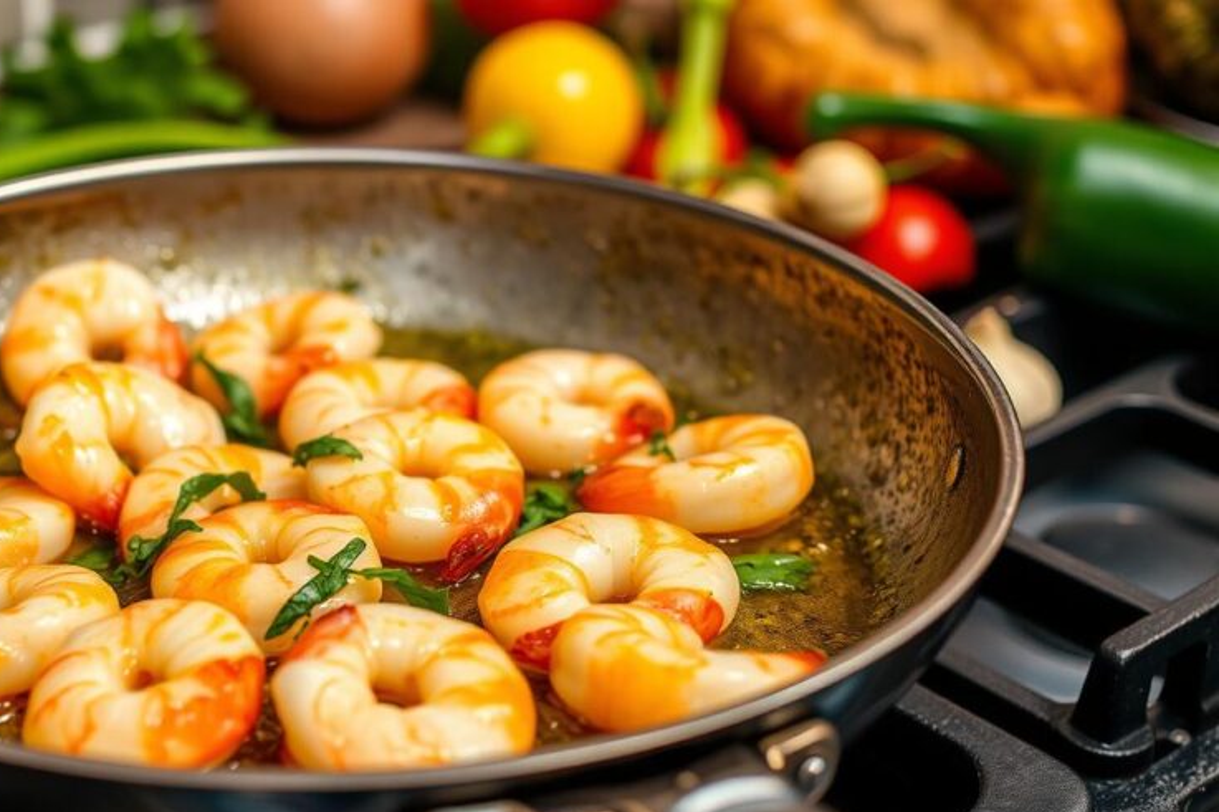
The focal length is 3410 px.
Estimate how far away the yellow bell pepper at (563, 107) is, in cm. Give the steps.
Endpoints: (461, 105), (644, 105)
Actual size ≈ 5.6 cm
Size in the image = 644 − 461 = 183 px
Distance from the camera = focal length × actual size / size in the image = 3410 × 5.6 / 183 = 104.3 cm
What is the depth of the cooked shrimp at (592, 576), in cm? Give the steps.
Endpoints: (477, 610), (732, 563)
Actual size ≈ 5.9 cm
Size in the image = √((732 − 477)² + (610 − 563)²) = 259 px
Distance from the camera = focal length × actual size / size in the image = 3410 × 5.9 / 259 = 77.7 cm
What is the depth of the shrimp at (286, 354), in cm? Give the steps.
Endpoints: (199, 395), (357, 299)
Actual size ≈ 4.8 cm
Size in the image = √((357 − 199)² + (395 − 299)²) = 185 px
Distance from the camera = focal length × actual size / size in the image = 3410 × 4.8 / 185 = 88.5 cm
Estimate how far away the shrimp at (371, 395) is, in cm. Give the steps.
Endpoints: (276, 421), (473, 387)
Actual size ≈ 5.0 cm
Size in the image = √((473 − 276)² + (421 − 387)²) = 200 px
Distance from the camera = focal length × actual size / size in the image = 3410 × 5.0 / 200 = 85.2 cm
